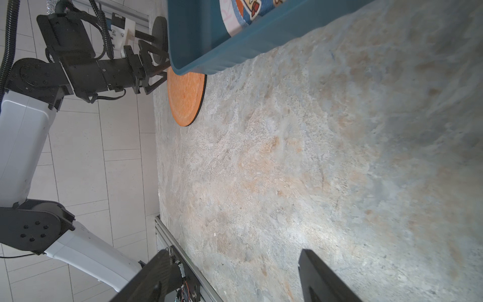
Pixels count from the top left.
To point the jaws dead-on at the orange coaster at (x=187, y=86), how much should they move horizontally and vertically in the gripper's own frame, in millimeters? No need to be exact. Go 116 mm left and 53 mm up.
Tool tip moves 700 mm along its heading. Still short of the orange coaster afterwards? no
